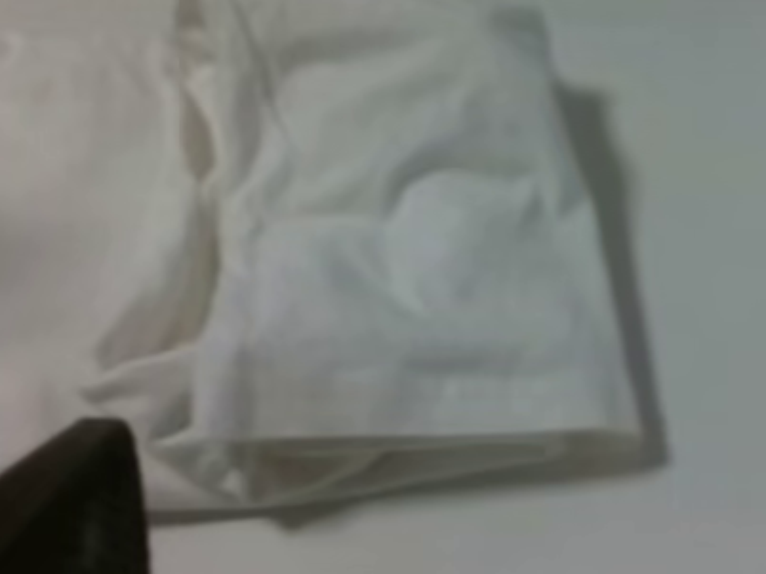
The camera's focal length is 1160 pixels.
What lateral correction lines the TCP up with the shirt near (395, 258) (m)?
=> Left by 0.051 metres
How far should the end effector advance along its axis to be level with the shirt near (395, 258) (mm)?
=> 295 millimetres
